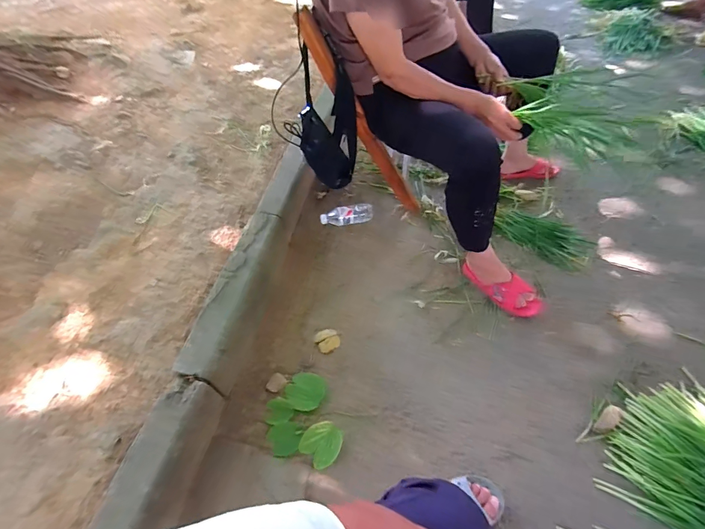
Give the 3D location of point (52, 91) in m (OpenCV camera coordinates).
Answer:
(-1.246, -0.719, 1.486)

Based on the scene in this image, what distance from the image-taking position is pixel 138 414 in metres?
0.75

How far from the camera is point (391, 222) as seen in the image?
119.7 cm

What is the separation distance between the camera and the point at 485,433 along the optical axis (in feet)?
2.67

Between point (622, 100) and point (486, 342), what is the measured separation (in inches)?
58.77

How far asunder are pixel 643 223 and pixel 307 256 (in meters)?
1.14

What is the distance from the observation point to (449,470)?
2.574ft

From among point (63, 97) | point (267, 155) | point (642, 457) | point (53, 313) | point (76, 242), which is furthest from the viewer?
point (63, 97)

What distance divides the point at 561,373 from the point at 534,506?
302 millimetres

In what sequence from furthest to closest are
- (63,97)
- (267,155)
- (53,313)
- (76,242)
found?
(63,97) > (267,155) > (76,242) > (53,313)

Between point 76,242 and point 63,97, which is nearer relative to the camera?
point 76,242

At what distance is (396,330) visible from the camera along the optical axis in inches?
38.15

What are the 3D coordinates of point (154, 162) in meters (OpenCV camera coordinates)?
(-0.694, -0.357, 1.252)

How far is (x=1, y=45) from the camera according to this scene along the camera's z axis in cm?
156.3

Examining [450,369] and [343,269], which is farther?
[343,269]

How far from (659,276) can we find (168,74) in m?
1.97

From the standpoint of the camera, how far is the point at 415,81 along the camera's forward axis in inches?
33.88

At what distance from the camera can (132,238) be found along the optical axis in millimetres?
1037

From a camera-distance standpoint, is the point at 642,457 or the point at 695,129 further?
the point at 695,129

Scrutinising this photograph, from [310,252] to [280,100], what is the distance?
0.78 m

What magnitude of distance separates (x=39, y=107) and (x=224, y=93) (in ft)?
2.44

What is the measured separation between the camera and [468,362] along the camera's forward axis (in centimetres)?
91.3

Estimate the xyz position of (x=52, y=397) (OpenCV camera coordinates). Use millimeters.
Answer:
(-647, 287, 771)
